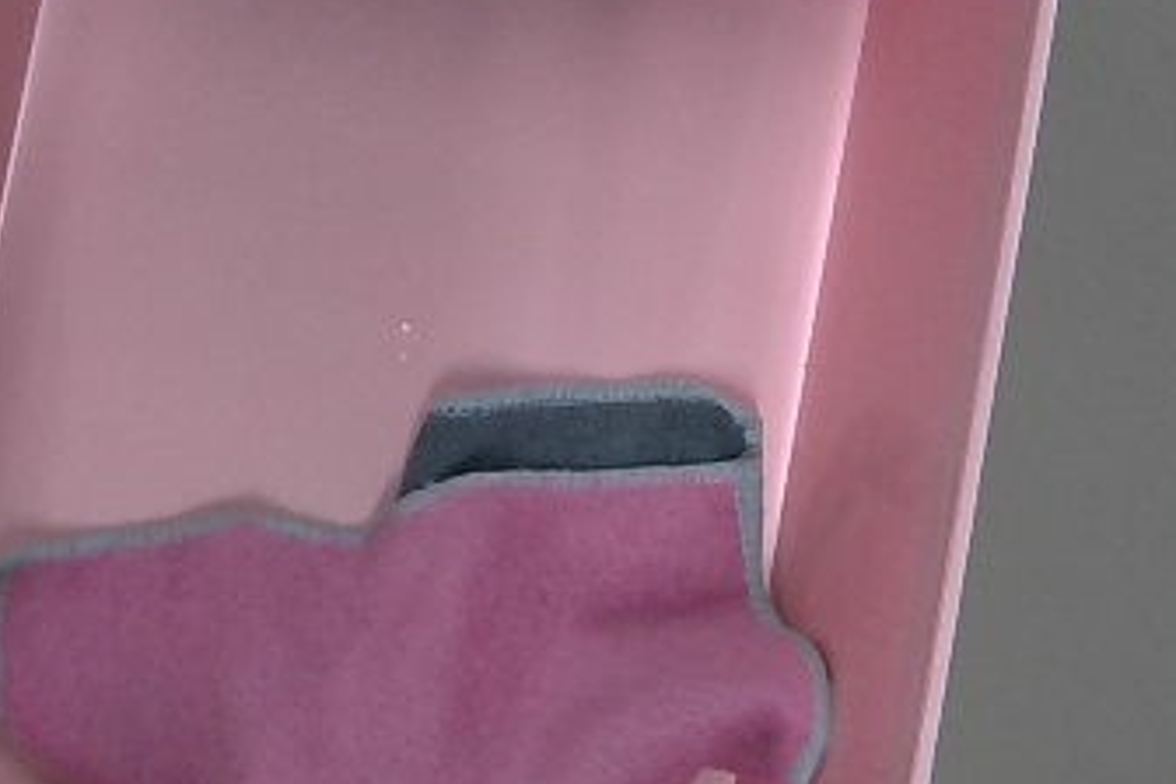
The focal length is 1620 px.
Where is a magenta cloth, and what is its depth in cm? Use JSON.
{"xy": [386, 729], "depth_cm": 40.2}
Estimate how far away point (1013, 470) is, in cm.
46.0
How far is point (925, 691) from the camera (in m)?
0.351
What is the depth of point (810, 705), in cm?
39.8
